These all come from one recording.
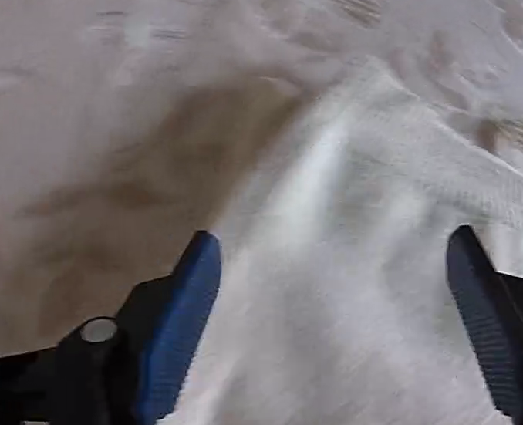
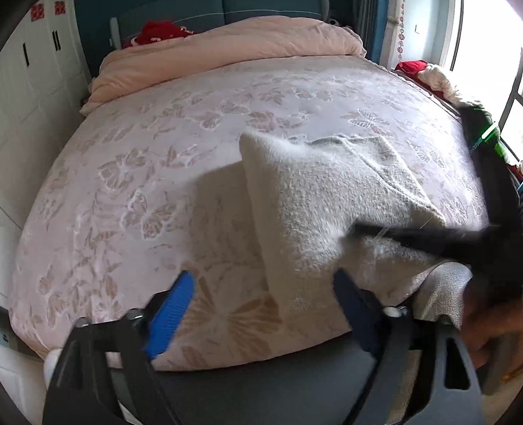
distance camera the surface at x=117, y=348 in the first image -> The surface at x=117, y=348 in the first image sits about 3.2 inches away.
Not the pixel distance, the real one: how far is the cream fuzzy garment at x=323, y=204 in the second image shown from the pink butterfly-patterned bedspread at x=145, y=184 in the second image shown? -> It's about 12.0 inches.
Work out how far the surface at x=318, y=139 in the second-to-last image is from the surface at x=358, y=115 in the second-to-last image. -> About 1.4 inches.
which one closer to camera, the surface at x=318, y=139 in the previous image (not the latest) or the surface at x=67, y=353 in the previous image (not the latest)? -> The surface at x=67, y=353 in the previous image (not the latest), I think.
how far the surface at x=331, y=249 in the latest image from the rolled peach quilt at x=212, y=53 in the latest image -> ~40.1 inches
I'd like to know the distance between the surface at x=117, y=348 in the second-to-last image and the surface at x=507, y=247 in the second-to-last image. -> Close to 10.3 inches.
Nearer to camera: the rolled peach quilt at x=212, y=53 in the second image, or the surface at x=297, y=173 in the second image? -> The surface at x=297, y=173 in the second image is nearer.
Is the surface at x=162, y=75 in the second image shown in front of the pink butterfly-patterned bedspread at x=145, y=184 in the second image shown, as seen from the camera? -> no
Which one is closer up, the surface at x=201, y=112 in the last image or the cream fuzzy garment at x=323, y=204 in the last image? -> The cream fuzzy garment at x=323, y=204 in the last image, by the look of it.
